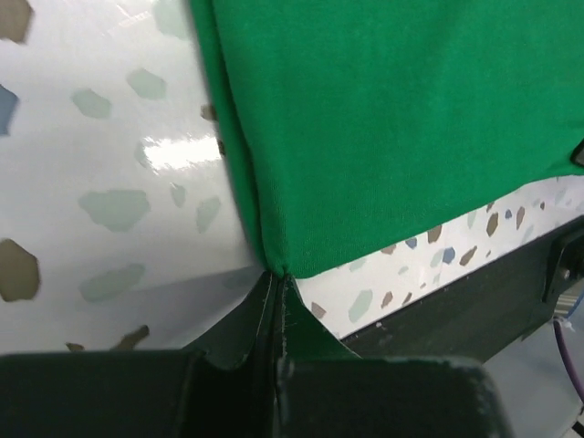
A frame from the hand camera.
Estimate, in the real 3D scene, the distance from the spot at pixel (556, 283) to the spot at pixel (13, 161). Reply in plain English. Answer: Around 432 mm, point to point.
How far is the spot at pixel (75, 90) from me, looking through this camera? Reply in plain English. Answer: I'd say 96 mm.
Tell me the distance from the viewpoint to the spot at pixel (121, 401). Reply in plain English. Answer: It's about 30 mm away.
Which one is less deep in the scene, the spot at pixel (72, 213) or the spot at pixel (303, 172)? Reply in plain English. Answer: the spot at pixel (72, 213)
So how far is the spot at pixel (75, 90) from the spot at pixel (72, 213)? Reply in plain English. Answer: I'd say 36 mm.
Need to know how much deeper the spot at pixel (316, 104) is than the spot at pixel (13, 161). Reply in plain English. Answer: Close to 36 mm.
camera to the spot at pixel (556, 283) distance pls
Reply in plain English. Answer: It's roughly 354 mm from the lens.
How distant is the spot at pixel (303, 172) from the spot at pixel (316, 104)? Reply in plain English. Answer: Roughly 26 mm in a straight line.
